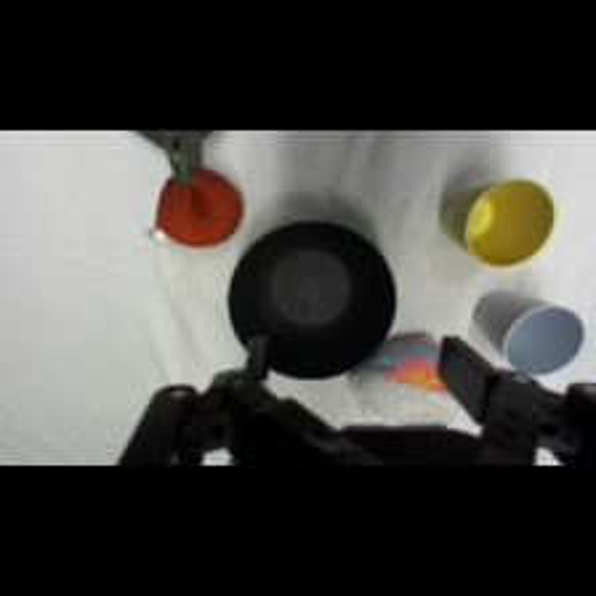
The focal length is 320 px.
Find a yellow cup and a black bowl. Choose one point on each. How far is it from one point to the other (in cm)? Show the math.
Yellow cup: pixel (506, 224), depth ≈ 33.6 cm
Black bowl: pixel (323, 299), depth ≈ 39.5 cm
Offset across the image ≈ 20.3 cm
Depth offset = 39.5 − 33.6 = 5.9 cm
Straight-line distance = √(offset across the image² + depth offset²) = √(20.3² + 5.9²) = 21.1 cm
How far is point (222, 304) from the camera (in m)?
0.403
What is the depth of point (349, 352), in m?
0.366
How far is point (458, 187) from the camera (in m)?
0.357
